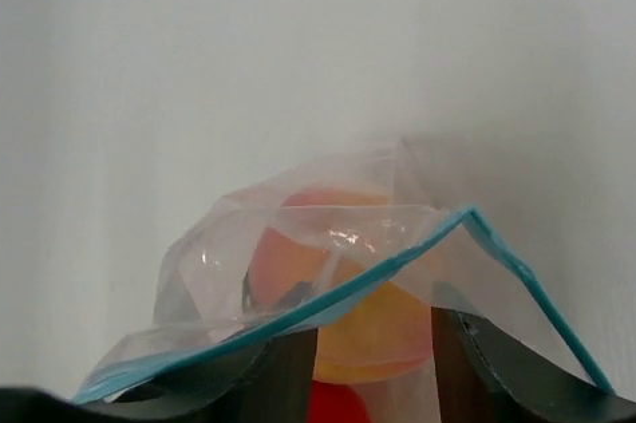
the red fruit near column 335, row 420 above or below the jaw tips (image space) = below
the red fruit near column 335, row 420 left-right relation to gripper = left
